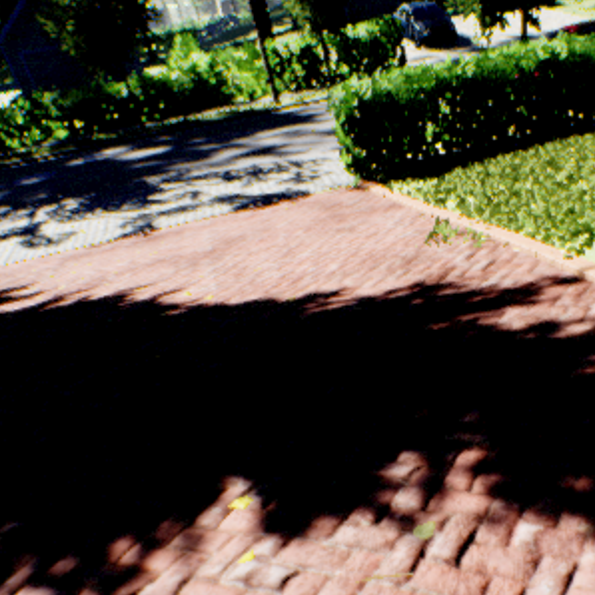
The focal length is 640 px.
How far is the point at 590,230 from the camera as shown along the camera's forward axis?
615 centimetres

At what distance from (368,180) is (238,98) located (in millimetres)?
18888

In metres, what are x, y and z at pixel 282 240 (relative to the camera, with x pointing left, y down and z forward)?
(0.11, -0.76, 9.81)

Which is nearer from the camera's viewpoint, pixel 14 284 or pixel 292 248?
pixel 292 248

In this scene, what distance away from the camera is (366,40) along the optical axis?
27981 millimetres

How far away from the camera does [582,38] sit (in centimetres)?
1329

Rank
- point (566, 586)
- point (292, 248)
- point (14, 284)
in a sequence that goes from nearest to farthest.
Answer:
point (566, 586)
point (292, 248)
point (14, 284)

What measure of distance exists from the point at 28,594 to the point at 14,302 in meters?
7.26

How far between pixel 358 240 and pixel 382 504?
5.76 metres

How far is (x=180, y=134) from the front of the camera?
24445mm

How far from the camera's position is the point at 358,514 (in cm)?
309

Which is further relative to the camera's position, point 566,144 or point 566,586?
point 566,144

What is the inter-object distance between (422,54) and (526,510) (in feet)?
102

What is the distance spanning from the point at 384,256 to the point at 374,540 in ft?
16.0

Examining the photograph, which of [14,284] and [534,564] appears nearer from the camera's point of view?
[534,564]

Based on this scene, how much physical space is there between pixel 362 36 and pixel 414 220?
21260mm

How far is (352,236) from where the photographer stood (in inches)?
351

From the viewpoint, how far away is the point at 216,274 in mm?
8658

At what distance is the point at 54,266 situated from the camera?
12192 mm

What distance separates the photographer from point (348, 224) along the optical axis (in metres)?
9.82

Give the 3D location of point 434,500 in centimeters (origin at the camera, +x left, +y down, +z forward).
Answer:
(-69, 101, 302)

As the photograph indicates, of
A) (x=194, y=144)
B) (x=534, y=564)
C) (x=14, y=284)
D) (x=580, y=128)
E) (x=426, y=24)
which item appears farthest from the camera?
(x=426, y=24)

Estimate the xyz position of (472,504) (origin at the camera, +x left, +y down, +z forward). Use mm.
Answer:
(-852, 1005, 2912)
